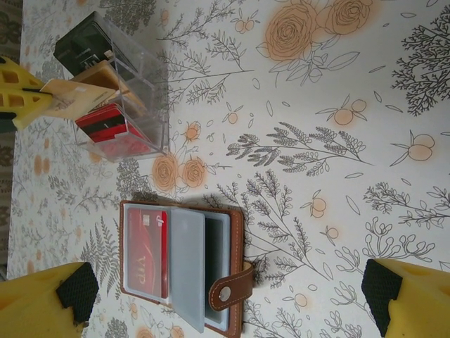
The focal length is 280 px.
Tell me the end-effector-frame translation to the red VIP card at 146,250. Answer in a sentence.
Move the gripper 8.2 centimeters to the left, 12.1 centimeters down and 14.9 centimeters forward.
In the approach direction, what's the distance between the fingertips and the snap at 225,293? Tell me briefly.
About 6.3 centimeters, forward only.
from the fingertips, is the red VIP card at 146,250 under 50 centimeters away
Yep.
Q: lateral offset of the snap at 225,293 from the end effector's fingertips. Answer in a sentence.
It comes to 0.2 centimeters to the left.
